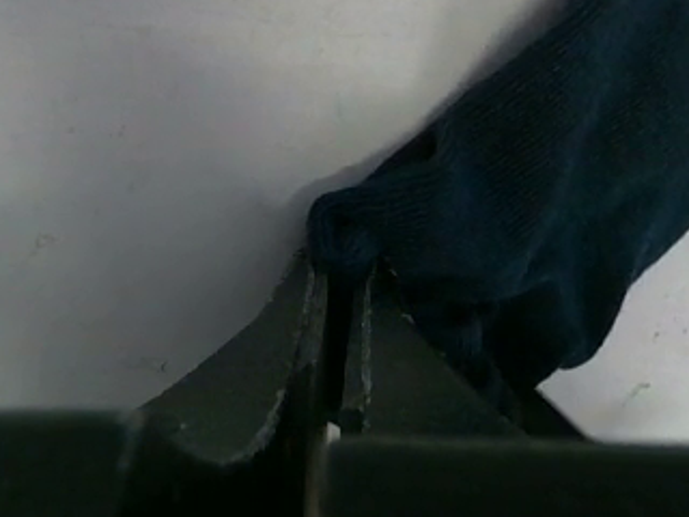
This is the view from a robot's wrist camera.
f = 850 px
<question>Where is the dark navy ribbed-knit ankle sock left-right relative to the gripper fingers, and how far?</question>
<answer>Just about 30 mm right.</answer>
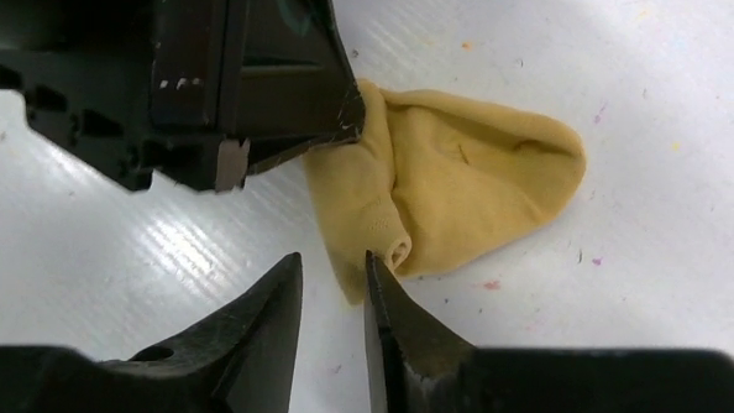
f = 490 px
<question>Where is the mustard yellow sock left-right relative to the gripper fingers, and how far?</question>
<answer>Just about 42 mm right.</answer>
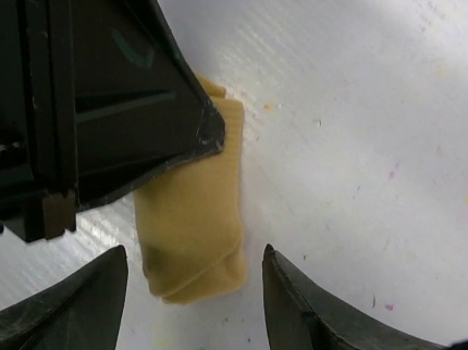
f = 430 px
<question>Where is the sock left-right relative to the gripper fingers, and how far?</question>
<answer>Just about 2 mm left.</answer>
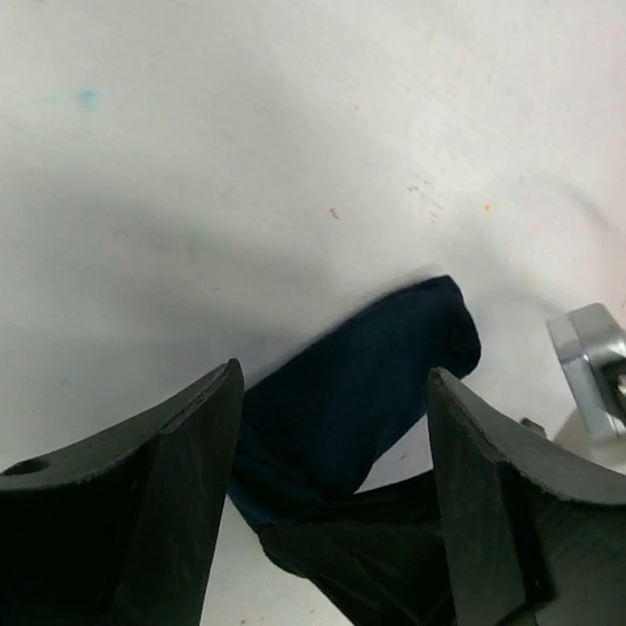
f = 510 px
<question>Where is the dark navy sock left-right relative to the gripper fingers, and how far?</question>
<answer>Just about 8 mm left.</answer>
